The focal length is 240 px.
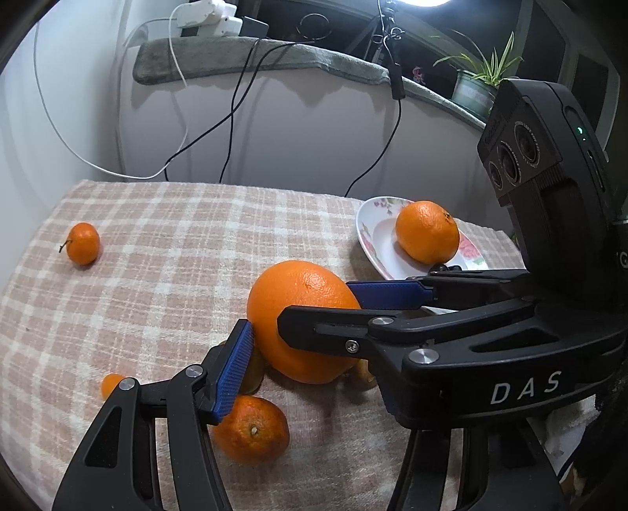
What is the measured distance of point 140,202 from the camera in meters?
0.217

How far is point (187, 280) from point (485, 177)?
0.689 m

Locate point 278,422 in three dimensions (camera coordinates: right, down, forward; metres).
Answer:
(-0.015, 0.077, 0.096)

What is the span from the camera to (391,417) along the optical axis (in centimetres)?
13.1

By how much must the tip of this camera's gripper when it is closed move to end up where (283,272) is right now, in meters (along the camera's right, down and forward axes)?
(-0.014, -0.029, 0.002)

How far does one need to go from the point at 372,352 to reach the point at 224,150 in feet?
1.413

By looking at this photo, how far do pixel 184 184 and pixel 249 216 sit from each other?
9.9 cm

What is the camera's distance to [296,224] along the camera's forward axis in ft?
0.822

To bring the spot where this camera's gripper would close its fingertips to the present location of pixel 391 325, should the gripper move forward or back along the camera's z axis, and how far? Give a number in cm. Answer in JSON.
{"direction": "back", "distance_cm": 6.3}

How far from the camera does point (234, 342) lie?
9.6 cm

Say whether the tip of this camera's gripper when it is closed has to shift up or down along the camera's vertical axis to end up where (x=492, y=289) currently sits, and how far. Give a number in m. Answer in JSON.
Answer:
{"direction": "up", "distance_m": 0.020}

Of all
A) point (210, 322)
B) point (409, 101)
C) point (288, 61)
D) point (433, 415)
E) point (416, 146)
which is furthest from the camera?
point (416, 146)

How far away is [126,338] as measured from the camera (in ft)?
0.409

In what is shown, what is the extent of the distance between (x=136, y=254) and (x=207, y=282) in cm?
7.5

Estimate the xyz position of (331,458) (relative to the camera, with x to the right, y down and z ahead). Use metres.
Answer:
(0.013, 0.116, 0.108)

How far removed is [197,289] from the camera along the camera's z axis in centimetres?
16.9

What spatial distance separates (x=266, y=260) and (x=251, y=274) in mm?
21

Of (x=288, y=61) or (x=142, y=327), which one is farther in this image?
(x=288, y=61)

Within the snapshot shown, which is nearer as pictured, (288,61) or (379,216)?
(379,216)

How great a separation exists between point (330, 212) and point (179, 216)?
6.71 inches

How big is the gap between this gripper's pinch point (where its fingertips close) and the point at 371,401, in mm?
73

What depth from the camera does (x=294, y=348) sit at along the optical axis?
11.0 centimetres

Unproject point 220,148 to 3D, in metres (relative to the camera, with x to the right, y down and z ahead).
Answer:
(-0.162, -0.204, 0.383)

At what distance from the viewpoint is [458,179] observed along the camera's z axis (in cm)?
49.1

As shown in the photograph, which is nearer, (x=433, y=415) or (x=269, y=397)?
(x=433, y=415)

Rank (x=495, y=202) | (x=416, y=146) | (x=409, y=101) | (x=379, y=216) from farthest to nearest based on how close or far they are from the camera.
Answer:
(x=495, y=202)
(x=416, y=146)
(x=409, y=101)
(x=379, y=216)

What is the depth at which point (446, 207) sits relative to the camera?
21.83 inches
